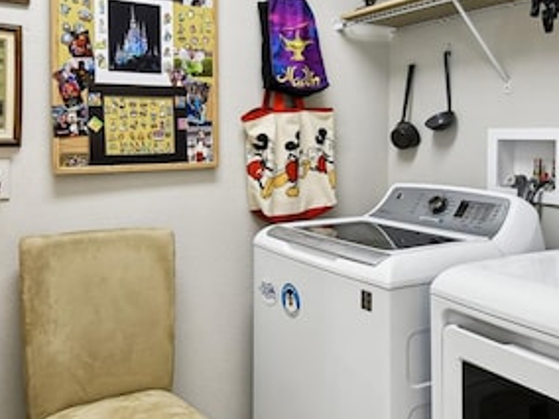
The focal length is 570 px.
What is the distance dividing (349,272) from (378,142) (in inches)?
41.0

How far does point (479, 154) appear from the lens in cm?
210

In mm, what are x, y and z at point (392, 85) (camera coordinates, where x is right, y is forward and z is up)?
(479, 2399, 535)

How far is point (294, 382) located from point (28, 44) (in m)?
1.27

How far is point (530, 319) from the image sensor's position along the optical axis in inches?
45.2

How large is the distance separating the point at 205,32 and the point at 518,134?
1119mm

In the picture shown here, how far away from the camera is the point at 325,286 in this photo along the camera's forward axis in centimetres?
159

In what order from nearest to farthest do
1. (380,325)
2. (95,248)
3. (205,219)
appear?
(380,325)
(95,248)
(205,219)

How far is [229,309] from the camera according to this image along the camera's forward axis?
2.09 meters

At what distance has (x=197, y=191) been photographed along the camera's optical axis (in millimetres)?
1972

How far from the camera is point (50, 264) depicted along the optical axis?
1625 millimetres

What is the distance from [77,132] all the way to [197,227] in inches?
21.0

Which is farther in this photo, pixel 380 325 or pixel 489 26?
pixel 489 26

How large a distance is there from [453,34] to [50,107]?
1.48m

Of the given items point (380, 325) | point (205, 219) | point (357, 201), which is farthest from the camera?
point (357, 201)

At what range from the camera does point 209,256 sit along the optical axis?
2.03 m

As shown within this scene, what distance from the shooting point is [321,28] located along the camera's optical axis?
85.9 inches

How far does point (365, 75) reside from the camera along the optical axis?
2325 mm

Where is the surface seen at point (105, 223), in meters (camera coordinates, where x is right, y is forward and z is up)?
(-0.56, 1.80, -0.04)

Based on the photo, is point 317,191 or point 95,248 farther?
point 317,191

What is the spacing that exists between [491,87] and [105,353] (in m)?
1.56

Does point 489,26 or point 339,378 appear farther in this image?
point 489,26

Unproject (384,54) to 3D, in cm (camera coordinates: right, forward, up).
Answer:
(45, 238, 67)
